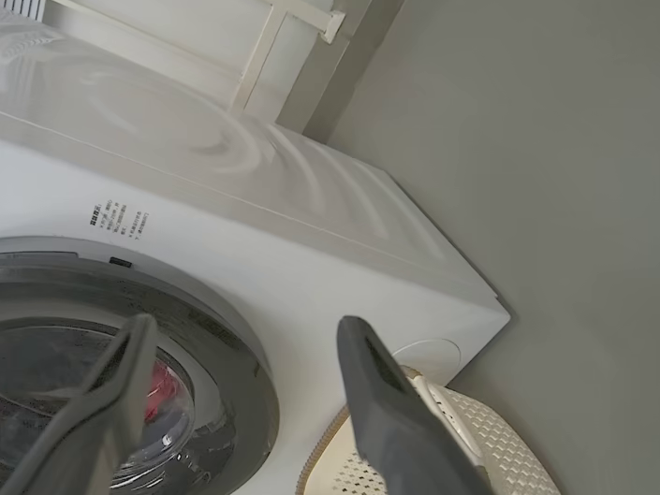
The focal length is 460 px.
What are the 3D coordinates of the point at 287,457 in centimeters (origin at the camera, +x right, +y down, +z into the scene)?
(-5.6, 28.0, 60.5)

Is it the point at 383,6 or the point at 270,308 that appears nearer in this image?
the point at 270,308

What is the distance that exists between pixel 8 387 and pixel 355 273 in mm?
411

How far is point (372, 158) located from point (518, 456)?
0.642 m

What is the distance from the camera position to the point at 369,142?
1.003 m

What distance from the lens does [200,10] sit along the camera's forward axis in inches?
41.29

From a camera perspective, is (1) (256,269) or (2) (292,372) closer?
(1) (256,269)

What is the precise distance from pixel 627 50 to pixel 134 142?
542mm

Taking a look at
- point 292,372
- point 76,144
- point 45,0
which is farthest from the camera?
point 45,0

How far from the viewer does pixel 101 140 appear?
0.395 m

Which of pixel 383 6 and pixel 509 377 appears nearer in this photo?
pixel 509 377

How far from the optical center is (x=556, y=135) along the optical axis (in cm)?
61.3

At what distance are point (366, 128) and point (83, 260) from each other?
780 mm

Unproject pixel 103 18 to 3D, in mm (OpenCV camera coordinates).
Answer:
(-519, -537, 976)

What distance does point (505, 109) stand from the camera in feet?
2.306

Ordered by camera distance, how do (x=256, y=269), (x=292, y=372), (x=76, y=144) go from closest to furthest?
(x=76, y=144) < (x=256, y=269) < (x=292, y=372)

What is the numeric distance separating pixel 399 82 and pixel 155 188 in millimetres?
722

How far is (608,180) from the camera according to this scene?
54.0 centimetres

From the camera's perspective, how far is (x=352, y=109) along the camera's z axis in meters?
1.120

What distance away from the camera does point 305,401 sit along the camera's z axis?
0.551 m

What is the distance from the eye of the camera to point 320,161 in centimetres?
70.4

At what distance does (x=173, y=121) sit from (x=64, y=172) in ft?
0.724

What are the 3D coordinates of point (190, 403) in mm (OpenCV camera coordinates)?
(-163, 186, 516)
